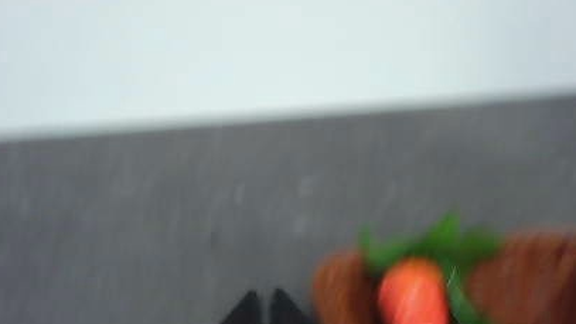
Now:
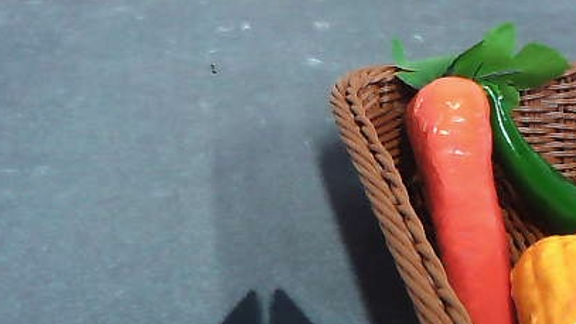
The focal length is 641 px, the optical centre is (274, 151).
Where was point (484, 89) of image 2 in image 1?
[439, 269]
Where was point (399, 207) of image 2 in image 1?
out of view
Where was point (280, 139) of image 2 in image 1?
hidden
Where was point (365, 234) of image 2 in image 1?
out of view
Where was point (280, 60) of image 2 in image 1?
[272, 227]
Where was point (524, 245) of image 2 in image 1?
out of view
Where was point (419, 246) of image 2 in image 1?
out of view
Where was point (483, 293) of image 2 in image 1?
out of view
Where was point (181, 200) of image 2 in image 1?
out of view
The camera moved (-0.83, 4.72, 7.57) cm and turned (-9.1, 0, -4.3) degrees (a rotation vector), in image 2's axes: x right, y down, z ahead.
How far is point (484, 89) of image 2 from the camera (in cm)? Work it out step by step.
Same point in image 1: (439, 269)
Lens distortion: small
Without the rotation = (439, 269) rotated by (9.1, 0, 4.3) degrees = (431, 178)
Parallax in y = 178 - 89 = 89 px
Pixels from centre = 178 - 151 = 27 px
Depth = (focal length × move down - pixels from centre × move ahead) / parallax = (641 × 4.72 - 27 × 7.57) / 89 = (3025.52 - 204.39) / 89 = 2821.13 / 89 = 31.7 cm
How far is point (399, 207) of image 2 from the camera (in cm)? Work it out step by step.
Same point in image 1: out of view, so can't triangulate
Depth ≈ 24.0 cm
